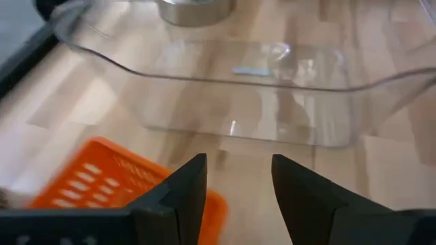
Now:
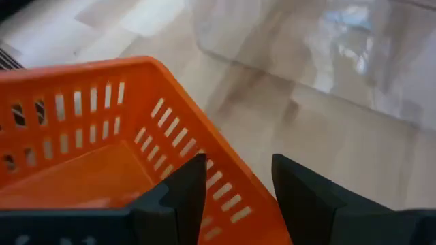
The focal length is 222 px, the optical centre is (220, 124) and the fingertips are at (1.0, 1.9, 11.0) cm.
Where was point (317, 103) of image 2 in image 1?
[240, 147]
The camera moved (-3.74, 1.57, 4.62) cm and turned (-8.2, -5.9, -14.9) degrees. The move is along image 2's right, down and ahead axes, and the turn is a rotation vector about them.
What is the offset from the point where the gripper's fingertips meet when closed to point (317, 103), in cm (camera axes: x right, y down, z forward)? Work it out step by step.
In image 1: (240, 147)
Lens distortion: small
With the camera's turn undone = (240, 147) rotated by (8.2, 5.9, 14.9) degrees = (260, 123)
Shift in x = 260 - 317 = -57 px
Pixels from centre = 260 - 220 = 40 px
Depth = (focal length · move right - pixels from centre · move ahead) / shift = (222 · (-3.74) - 40 · 4.62) / (-57) = (-830.28 - 184.8) / (-57) = -1015.08 / (-57) = 17.8 cm
Right of the camera = (x - centre x) · depth / focal length = (317 - 220) · 17.8 / 222 = 7.8 cm
Down from the camera = (y - centre y) · depth / focal length = (103 - 124) · 17.8 / 222 = -1.7 cm
From the fingertips = (right, down, depth) - fingertips = (7.8, -1.7, 17.8) - (1.0, 1.9, 11.0) = (6.8, -3.6, 6.8) cm
Between the fingers? no
